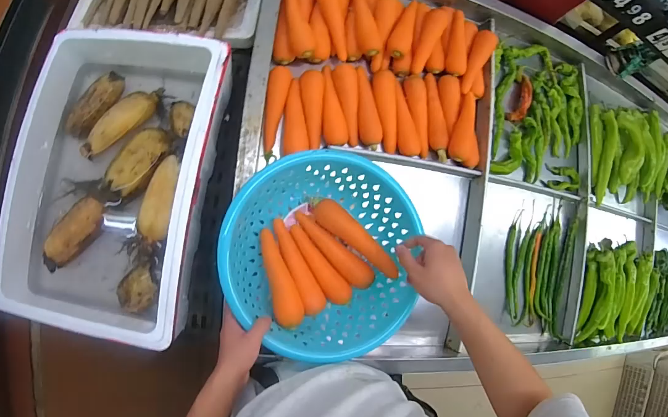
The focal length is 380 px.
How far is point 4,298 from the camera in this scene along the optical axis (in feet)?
1.391

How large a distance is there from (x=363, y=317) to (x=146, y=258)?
0.384m

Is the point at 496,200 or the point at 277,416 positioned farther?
the point at 496,200

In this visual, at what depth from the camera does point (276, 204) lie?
2.090 feet

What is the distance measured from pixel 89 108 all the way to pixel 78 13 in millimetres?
293

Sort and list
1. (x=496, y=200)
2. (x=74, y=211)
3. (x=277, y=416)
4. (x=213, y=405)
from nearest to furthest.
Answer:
(x=277, y=416) → (x=213, y=405) → (x=74, y=211) → (x=496, y=200)

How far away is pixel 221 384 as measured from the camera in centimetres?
45.1

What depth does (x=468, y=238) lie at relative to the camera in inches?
31.15

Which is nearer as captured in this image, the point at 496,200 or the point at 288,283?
the point at 288,283

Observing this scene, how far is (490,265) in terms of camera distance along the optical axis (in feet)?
2.695

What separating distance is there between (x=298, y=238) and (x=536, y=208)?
62.5cm

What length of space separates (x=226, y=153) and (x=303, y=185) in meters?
0.200

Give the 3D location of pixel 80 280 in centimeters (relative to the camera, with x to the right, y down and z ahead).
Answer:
(-45.4, 11.7, 56.1)

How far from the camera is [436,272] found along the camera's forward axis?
0.493 meters

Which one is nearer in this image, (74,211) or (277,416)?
(277,416)

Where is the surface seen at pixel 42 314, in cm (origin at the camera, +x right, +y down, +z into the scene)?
(-44.8, 14.9, 43.8)

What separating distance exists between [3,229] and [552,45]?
1.285m

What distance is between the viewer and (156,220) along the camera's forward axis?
1.895ft

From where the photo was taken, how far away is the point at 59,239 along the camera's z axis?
1.732ft

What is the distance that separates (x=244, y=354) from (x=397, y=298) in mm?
259

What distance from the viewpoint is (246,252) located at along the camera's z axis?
1.978 feet

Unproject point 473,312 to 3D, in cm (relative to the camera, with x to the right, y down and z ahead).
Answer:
(18.1, 13.0, 45.2)

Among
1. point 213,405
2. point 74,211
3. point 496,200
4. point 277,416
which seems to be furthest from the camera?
point 496,200
